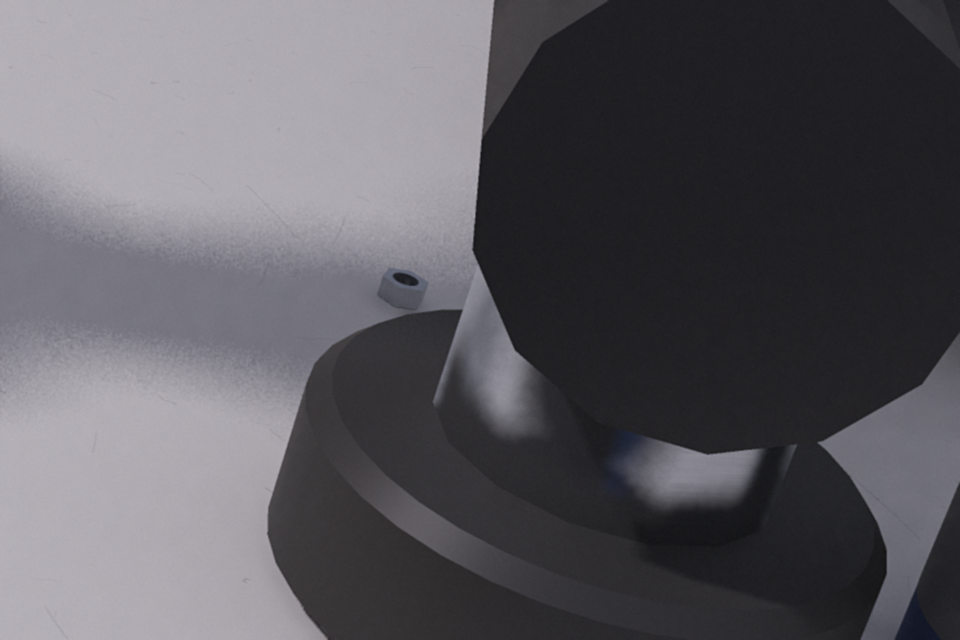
Looking at the nut seen at (402,288) and point (299,460), the camera sits closer to point (299,460).
The 3D distance between the nut seen at (402,288) and point (953,357) comes to 6.1 inches.
When point (195,327) and point (774,486) are compared by distance to the camera, the closer is point (774,486).
The straight-line distance between point (618,327) and point (41,605) is 4.4 inches.
